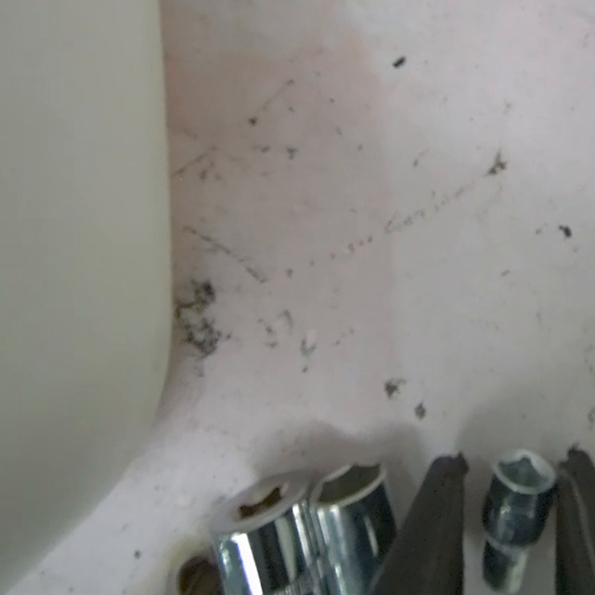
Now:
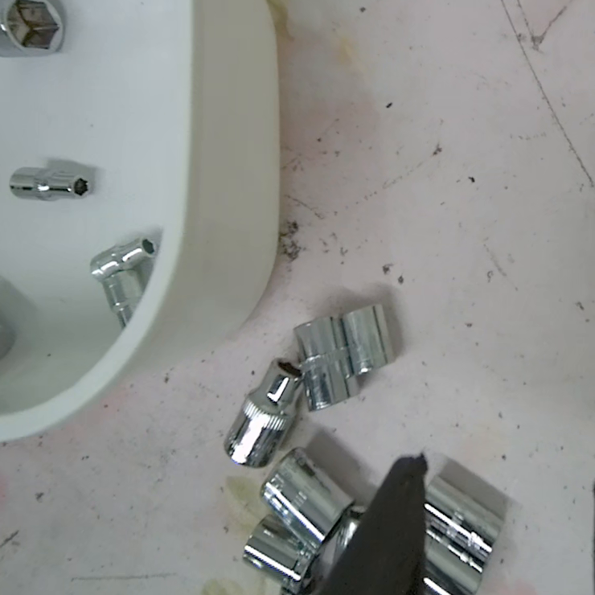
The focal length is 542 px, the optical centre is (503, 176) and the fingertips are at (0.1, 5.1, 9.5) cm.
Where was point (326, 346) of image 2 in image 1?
[271, 584]
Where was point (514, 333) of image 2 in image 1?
out of view
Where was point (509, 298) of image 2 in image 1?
out of view
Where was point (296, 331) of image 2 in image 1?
[217, 535]
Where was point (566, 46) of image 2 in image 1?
out of view
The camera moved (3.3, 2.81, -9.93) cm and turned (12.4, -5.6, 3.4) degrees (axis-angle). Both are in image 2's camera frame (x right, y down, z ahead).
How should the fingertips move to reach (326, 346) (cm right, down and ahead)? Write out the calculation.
In image 1: (271, 584)
Lens distortion: small
Without the rotation = (271, 584) rotated by (-12.4, 5.6, -3.4) degrees = (320, 800)
Shift in y = 800 - 346 = 454 px
Pixels from centre = 800 - 176 = 624 px
Depth = (focal length * move down - pixels from centre * move ahead) / shift = (542 * 2.81 - 624 * (-9.93)) / 454 = (1523.02 - (-6196.32)) / 454 = 7719.34 / 454 = 17.0 cm
Right of the camera ≈ -5.6 cm
Down from the camera ≈ 5.0 cm
From the fingertips = (right, down, depth) - fingertips = (-5.6, 5.0, 17.0) - (0.1, 5.1, 9.5) = (-5.7, -0.1, 7.5) cm
Between the fingers? no
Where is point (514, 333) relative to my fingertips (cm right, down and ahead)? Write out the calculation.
In image 1: out of view, so can't triangulate
Depth ≈ 18.0 cm
Right of the camera ≈ 0.3 cm
Down from the camera ≈ 4.9 cm
From the fingertips = (right, down, depth) - fingertips = (0.3, 4.9, 18.0) - (0.1, 5.1, 9.5) = (0.2, -0.2, 8.5) cm
Between the fingers? no
